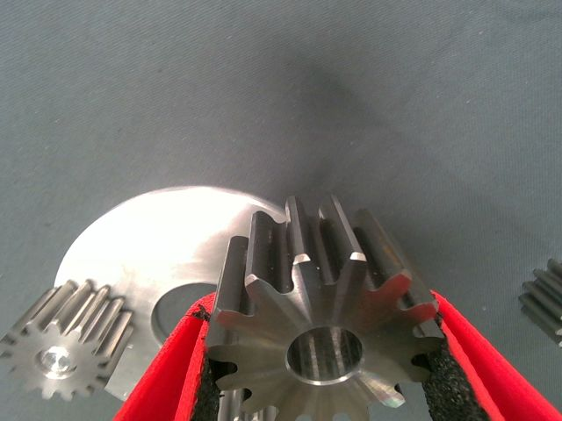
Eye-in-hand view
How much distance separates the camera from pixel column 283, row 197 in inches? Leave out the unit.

5.7

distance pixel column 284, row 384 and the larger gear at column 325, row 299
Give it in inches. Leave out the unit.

0.9

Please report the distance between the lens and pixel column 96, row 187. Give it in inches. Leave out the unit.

5.4

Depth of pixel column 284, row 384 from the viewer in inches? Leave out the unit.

2.9

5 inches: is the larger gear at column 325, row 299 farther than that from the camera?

No.

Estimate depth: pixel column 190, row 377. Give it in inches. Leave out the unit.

2.5

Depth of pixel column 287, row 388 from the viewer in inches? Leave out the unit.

2.9

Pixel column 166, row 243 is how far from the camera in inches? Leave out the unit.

5.6

